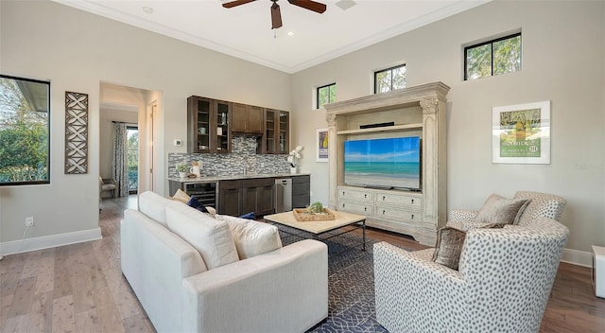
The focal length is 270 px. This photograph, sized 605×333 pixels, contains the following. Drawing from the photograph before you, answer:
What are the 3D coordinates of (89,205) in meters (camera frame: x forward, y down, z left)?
(3.96, 0.58, 3.16)

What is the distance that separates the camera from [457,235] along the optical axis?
165 centimetres

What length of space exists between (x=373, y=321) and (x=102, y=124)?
9.37 m

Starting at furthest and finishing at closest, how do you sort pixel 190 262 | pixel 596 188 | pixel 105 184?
pixel 105 184 > pixel 596 188 > pixel 190 262

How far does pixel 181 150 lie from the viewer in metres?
4.95

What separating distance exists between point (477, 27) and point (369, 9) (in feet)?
5.07

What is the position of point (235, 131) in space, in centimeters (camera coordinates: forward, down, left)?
(538, -71, 134)

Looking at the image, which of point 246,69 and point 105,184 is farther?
point 105,184

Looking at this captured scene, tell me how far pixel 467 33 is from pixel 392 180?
7.84 feet

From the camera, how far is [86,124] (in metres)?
3.91

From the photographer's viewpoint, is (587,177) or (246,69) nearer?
(587,177)

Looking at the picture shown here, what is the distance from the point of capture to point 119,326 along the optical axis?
1938 millimetres

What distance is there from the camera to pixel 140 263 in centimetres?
214

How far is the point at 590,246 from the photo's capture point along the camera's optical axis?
3045mm

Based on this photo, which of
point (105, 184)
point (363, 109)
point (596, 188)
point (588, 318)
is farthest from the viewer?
point (105, 184)

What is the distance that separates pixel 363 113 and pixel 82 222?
4851 mm

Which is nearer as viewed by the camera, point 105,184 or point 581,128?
point 581,128

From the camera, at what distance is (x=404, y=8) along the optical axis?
156 inches

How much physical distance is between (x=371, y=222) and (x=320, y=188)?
170 centimetres

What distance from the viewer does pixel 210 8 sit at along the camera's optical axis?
398 centimetres

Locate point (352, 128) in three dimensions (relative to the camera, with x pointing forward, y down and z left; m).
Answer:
(5.30, -0.76, -0.98)

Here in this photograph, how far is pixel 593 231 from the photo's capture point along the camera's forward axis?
3.03m

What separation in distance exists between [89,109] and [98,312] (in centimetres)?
310
